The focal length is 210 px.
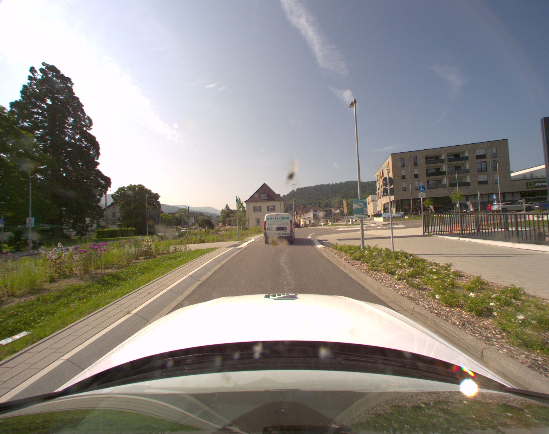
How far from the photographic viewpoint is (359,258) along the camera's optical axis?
6.82 m

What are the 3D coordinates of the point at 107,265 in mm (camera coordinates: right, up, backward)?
(-5705, -1638, -6875)

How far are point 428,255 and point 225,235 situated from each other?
51.5 feet

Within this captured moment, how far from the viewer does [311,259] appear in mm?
7327

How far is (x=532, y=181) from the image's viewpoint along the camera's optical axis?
45786mm

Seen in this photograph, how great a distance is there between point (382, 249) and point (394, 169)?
5406cm

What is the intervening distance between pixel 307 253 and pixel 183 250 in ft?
20.9

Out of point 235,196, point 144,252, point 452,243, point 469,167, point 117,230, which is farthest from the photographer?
point 469,167

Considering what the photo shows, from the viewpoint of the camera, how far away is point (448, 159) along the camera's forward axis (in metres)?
50.3

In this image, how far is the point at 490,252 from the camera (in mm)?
7329

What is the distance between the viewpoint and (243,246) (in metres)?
11.3

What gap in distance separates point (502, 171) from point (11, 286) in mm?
72796

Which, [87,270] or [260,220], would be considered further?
[260,220]

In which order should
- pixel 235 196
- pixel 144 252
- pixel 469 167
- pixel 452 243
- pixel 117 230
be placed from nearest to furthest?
pixel 144 252, pixel 452 243, pixel 235 196, pixel 117 230, pixel 469 167

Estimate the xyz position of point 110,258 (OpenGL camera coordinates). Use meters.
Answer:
(-5.72, -1.45, -7.01)

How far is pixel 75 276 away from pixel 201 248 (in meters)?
5.51

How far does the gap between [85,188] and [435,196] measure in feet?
242

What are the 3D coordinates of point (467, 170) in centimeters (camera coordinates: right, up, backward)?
(4523, 1080, -4916)

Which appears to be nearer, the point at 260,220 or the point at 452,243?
the point at 452,243

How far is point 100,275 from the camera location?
5.72 meters

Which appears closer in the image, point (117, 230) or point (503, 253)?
point (503, 253)

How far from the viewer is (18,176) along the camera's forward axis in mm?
24471

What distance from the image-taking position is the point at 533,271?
5.08 meters
